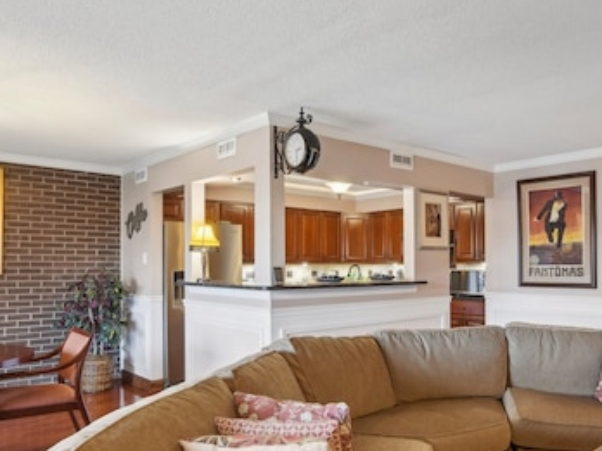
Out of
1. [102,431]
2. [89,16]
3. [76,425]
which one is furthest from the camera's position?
[76,425]

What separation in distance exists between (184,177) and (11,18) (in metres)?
2.57

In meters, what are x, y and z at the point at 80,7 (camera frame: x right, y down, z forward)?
(-0.90, -0.90, 2.39)

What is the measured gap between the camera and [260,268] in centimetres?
394

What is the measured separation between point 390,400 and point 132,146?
136 inches

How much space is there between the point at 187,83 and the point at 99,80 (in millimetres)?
494

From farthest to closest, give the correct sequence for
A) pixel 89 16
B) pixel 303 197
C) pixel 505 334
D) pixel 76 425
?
pixel 303 197 > pixel 76 425 > pixel 505 334 > pixel 89 16

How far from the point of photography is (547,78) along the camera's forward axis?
9.72 feet

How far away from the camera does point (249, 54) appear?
282 centimetres

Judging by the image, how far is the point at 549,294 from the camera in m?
5.12

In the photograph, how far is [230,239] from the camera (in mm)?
5606

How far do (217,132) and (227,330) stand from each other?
1.62 m

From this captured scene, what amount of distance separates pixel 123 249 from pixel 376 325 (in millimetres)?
3192

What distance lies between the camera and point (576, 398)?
273 centimetres

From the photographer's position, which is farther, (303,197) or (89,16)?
(303,197)

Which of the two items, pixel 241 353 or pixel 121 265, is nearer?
pixel 241 353

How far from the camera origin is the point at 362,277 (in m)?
7.43

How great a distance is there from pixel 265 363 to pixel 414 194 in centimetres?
294

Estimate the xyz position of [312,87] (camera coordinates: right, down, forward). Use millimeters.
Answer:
(84, -837, 3283)

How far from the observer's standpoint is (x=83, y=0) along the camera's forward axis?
2326 millimetres

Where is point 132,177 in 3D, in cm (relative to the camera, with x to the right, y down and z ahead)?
(-179, -51, 606)

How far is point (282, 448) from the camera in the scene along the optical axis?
1.36m

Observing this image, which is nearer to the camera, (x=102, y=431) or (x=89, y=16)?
(x=102, y=431)
